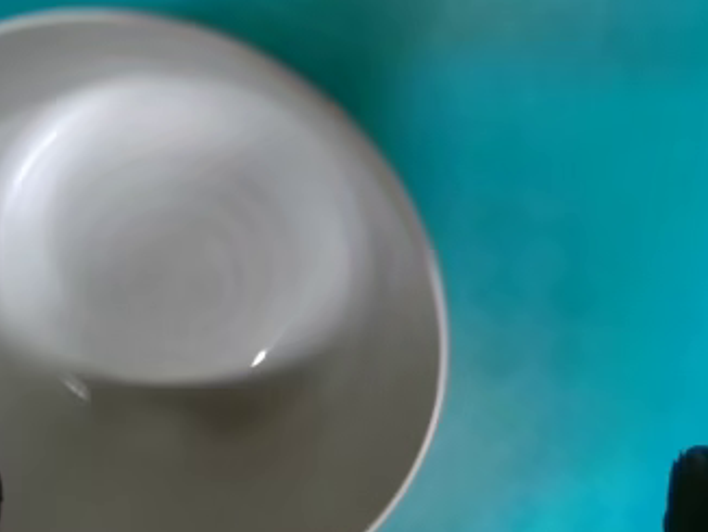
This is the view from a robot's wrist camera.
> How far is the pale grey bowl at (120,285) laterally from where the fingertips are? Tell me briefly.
2.0 inches left, approximately.
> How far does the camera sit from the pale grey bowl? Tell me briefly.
Estimated at 6.7 inches.
